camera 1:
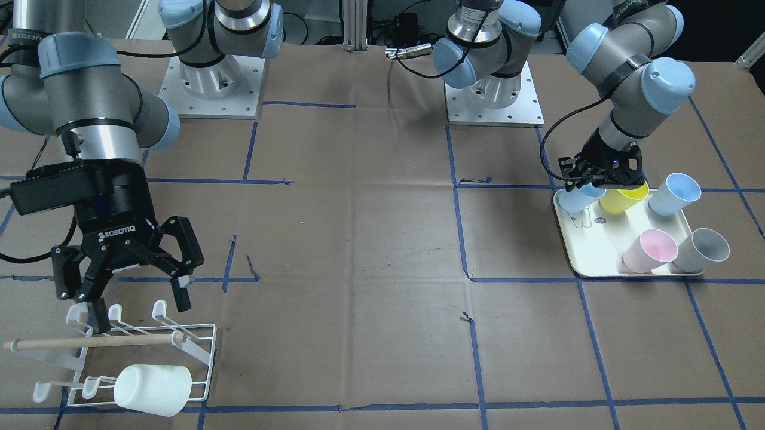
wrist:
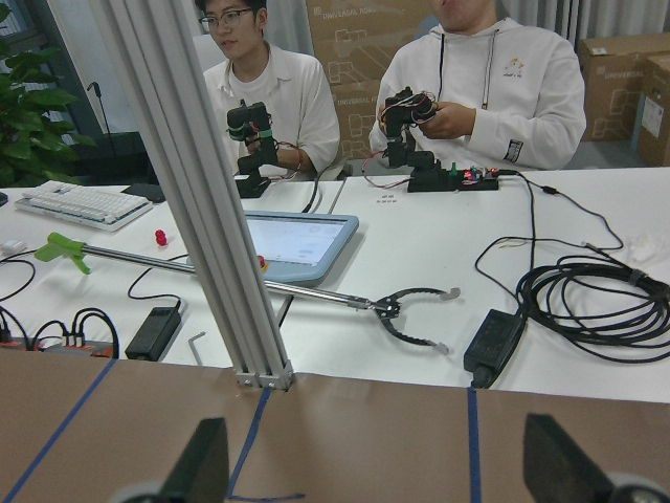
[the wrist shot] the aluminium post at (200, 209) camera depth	17.6 in.
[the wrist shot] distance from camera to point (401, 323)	29.9 in.
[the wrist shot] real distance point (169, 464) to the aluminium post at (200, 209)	11.4 in.
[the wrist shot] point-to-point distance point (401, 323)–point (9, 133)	104.0 in.
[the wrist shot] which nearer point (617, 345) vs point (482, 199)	Point (617, 345).
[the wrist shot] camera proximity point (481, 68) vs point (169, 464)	Point (169, 464).
